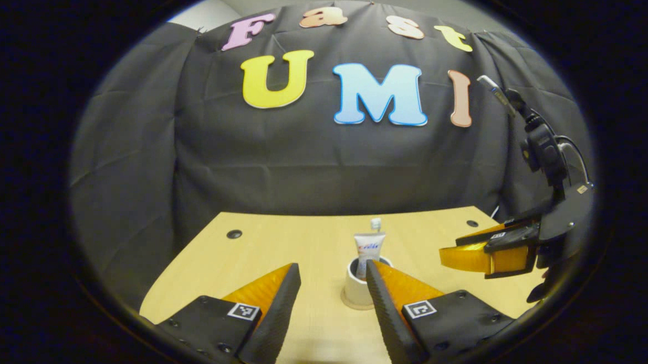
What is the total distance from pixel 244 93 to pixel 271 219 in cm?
59.6

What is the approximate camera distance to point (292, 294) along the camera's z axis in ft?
0.340

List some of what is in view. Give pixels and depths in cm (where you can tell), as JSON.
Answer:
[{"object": "toothpaste", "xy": [369, 252]}, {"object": "coaster", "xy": [350, 303], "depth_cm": 27.7}, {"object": "desk", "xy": [254, 246], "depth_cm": 47.2}, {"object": "toothbrush", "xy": [375, 223]}]

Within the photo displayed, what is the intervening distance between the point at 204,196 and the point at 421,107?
1.079 metres

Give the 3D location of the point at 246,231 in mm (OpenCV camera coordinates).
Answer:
(-268, 192, 545)

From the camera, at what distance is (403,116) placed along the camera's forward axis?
0.607 m

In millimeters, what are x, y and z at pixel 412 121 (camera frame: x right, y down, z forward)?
(351, -276, 606)

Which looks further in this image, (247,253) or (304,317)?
(247,253)

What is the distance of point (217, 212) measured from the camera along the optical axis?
757mm

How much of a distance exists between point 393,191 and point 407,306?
0.693 m

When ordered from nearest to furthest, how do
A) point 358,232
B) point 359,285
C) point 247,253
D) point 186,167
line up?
point 359,285, point 247,253, point 358,232, point 186,167

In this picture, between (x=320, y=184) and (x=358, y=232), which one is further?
(x=320, y=184)

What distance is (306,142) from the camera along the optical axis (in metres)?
0.676

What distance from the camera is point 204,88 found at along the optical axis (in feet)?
1.887

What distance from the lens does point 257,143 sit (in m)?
0.672

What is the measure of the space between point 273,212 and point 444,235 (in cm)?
69.1

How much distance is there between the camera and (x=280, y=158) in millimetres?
690

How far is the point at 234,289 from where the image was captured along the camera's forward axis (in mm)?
303
